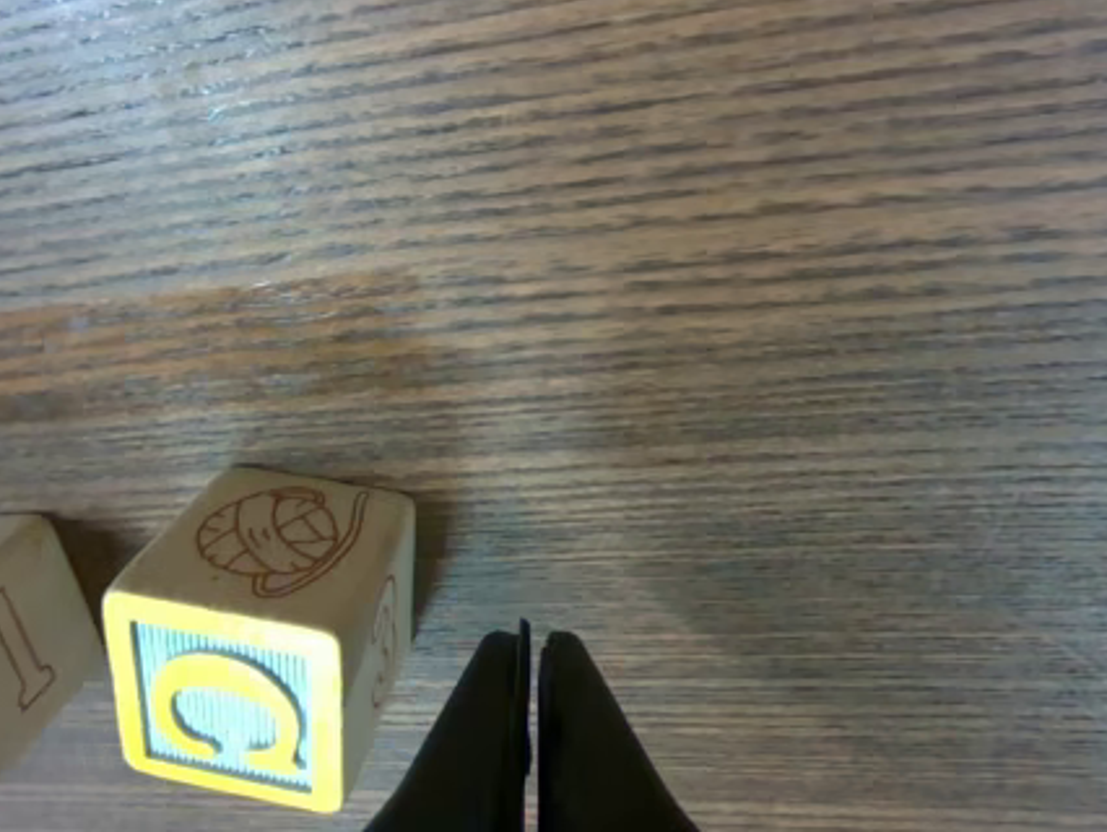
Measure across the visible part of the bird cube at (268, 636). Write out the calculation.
Actual size: about 3.9 cm
Edge pixels: (106, 609), (403, 659)
Size in pixels = sqrt((403 - 106)^2 + (659 - 609)^2) = 301 px
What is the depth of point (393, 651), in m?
0.116
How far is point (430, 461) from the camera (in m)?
0.119
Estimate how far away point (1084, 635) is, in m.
0.113
